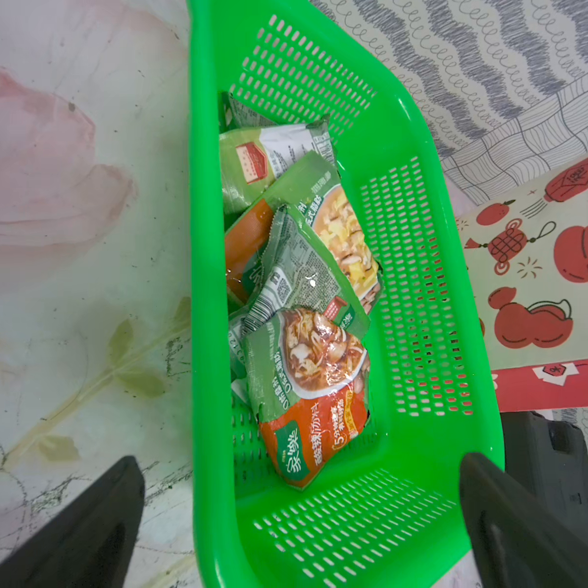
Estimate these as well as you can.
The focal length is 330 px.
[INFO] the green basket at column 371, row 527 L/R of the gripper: right
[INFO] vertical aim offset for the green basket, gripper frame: down 5.3in
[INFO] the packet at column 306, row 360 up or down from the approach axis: down
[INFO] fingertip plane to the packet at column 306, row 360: 4.6in
